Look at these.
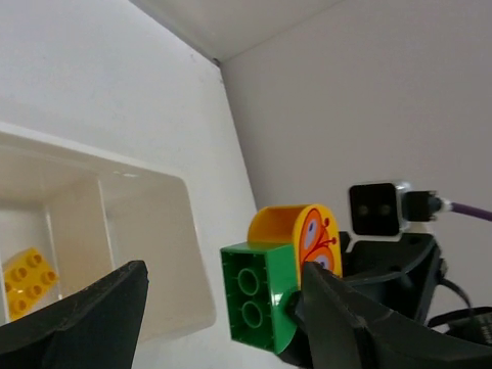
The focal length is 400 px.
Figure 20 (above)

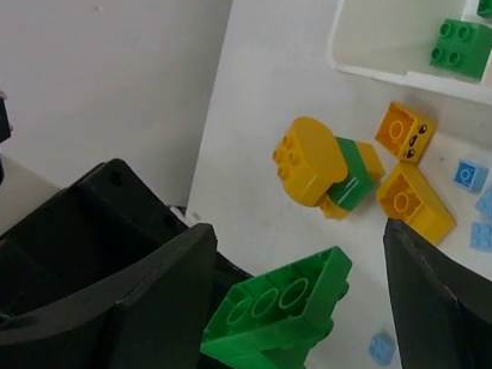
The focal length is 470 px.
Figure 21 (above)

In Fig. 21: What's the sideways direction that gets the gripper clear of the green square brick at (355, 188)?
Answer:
left
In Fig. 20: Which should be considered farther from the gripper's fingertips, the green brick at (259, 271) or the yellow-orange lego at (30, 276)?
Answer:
yellow-orange lego
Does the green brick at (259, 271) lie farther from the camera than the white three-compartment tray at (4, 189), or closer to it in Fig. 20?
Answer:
closer
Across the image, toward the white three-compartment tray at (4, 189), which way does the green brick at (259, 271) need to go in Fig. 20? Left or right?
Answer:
left
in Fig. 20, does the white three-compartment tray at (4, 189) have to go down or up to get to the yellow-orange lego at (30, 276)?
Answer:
down
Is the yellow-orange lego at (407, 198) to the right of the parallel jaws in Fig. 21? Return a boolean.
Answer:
true
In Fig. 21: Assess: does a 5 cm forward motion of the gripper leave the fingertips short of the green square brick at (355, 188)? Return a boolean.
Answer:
true
